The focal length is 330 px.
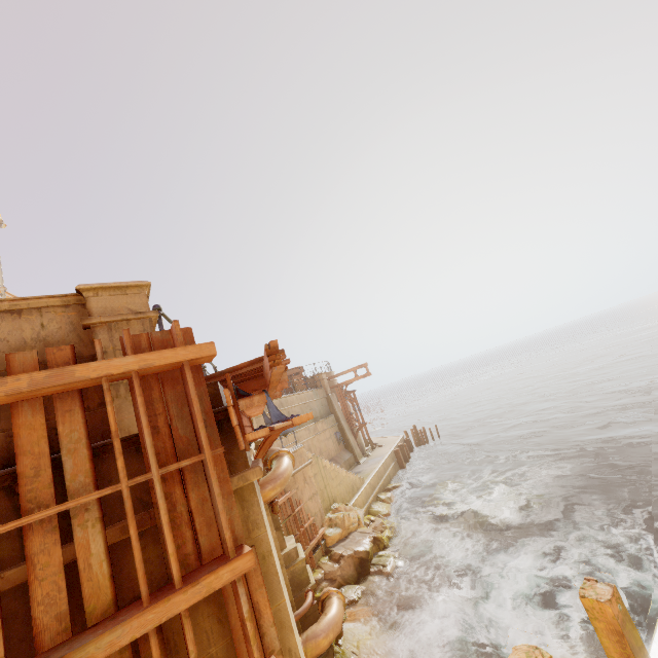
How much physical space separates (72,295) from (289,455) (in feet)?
22.6

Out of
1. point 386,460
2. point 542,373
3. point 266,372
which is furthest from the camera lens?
point 542,373

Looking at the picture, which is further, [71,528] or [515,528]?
[515,528]

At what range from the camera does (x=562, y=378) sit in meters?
44.5

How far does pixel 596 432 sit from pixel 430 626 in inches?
733

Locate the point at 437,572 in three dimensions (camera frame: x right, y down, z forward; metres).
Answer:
(3.71, 8.32, 11.26)

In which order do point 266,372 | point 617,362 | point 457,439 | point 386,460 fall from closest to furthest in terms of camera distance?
1. point 266,372
2. point 386,460
3. point 457,439
4. point 617,362

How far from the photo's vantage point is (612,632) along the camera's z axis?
4.38 meters

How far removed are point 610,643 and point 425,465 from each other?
23454 millimetres

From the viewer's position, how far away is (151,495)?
2.79m

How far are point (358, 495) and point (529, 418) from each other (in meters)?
21.3

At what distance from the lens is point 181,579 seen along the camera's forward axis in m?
2.51

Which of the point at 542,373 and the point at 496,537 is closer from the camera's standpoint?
the point at 496,537

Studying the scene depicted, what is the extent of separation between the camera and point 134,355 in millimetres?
2848

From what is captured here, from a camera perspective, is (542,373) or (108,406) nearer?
(108,406)

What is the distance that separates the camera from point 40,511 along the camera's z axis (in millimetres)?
2301

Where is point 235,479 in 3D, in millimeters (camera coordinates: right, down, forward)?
(-894, 1448, 3162)

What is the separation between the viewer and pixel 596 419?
75.7 ft

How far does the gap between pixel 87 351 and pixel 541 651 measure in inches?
228

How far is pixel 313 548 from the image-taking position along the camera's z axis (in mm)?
11703

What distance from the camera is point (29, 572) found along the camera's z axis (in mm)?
2299

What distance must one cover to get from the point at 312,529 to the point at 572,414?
24712 mm

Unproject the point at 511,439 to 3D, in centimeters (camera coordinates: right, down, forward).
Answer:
(1409, 853, 2541)
